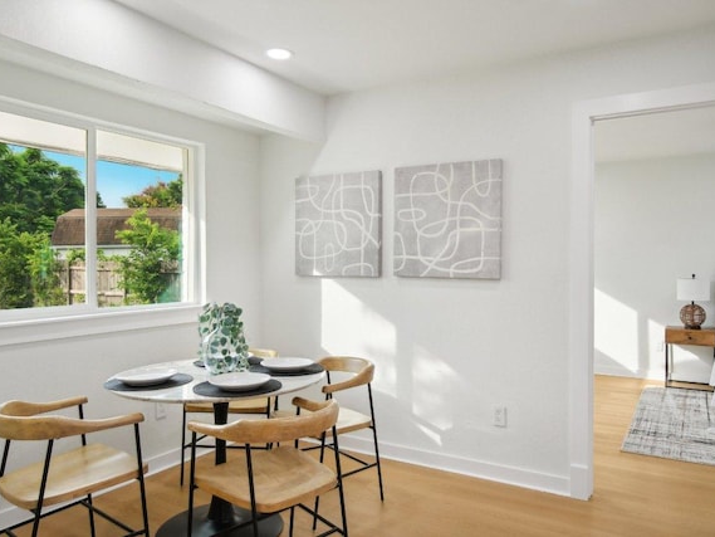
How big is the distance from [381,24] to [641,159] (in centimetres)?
455

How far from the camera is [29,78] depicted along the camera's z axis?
2883 mm

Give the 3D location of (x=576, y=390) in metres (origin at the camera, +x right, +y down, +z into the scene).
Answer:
(1.18, 0.66, 3.03)

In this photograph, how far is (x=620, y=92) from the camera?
291cm

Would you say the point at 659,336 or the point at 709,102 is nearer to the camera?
the point at 709,102

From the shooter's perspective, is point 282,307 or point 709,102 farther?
point 282,307

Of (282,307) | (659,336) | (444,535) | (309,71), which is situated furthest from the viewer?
(659,336)

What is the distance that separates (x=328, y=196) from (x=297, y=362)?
138 centimetres

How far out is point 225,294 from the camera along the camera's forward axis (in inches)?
159

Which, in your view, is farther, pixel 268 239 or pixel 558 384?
pixel 268 239

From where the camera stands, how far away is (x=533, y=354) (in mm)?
3187

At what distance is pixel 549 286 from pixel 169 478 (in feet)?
8.13

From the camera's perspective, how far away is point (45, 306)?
305 cm

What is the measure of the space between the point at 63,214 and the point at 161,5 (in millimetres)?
1295

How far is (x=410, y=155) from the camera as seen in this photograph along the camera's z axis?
11.8 ft

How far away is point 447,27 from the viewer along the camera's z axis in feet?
9.00

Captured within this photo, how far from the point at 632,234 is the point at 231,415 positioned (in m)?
4.91

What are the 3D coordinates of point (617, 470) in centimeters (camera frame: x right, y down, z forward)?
(159, 124, 344)

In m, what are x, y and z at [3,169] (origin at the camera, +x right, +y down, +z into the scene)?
(-1.77, -0.50, 2.88)

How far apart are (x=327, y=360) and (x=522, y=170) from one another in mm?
1561

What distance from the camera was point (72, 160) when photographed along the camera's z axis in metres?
3.18

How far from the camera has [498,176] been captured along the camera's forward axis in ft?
10.7

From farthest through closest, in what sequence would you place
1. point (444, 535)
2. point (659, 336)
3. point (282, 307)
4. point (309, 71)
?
1. point (659, 336)
2. point (282, 307)
3. point (309, 71)
4. point (444, 535)
